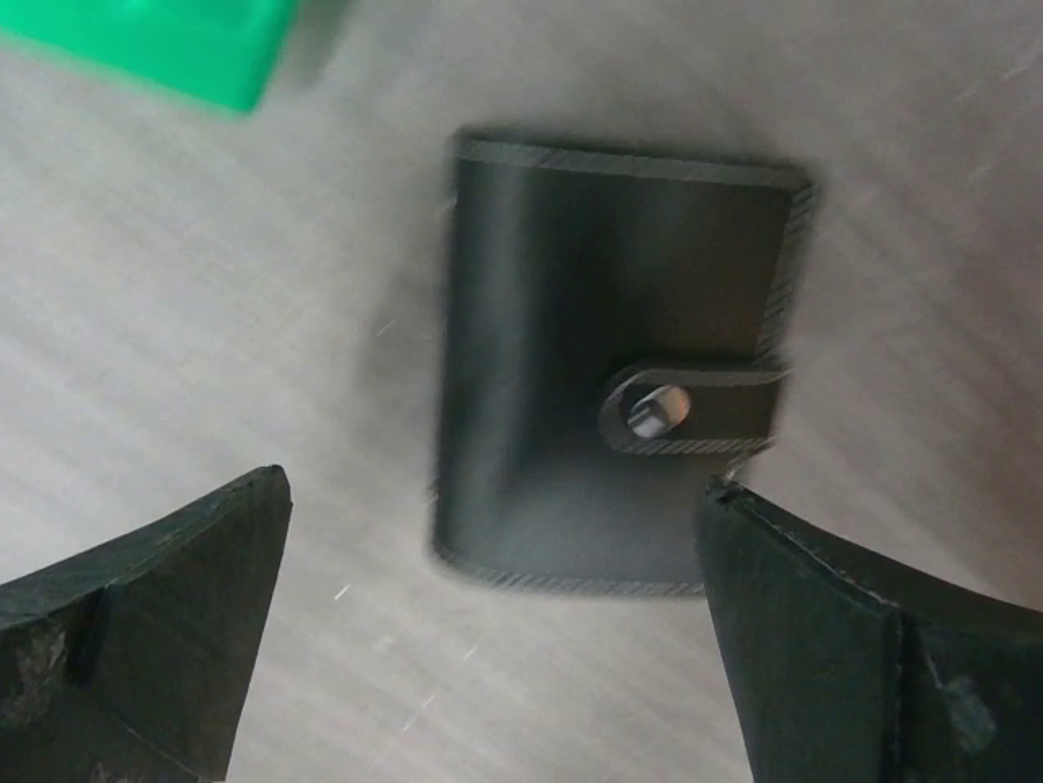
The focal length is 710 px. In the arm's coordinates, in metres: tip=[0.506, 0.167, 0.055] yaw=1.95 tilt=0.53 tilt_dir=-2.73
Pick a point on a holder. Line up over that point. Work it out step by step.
Holder: pixel (553, 327)
Where the gripper would land: (489, 458)
Gap right in the image ≈ 0.014 m
Gap up in the image ≈ 0.031 m
Image right, in the arm's axes = (cos(yaw), sin(yaw)) = (cos(1.95), sin(1.95)) = (-0.370, 0.929)
Image up, in the arm's axes = (-sin(yaw), cos(yaw)) = (-0.929, -0.370)
Move = gap right × image right + gap up × image up = 0.014 × (-0.370, 0.929) + 0.031 × (-0.929, -0.370) = (-0.034, 0.002) m
New position = tip + move = (0.506, 0.167) + (-0.034, 0.002) = (0.472, 0.169) m
Distance to move = √((-0.034)² + 0.002²) = 0.034 m
Lined up before the move (within 0.02 m)? 0.034 ≥ 0.02, so no
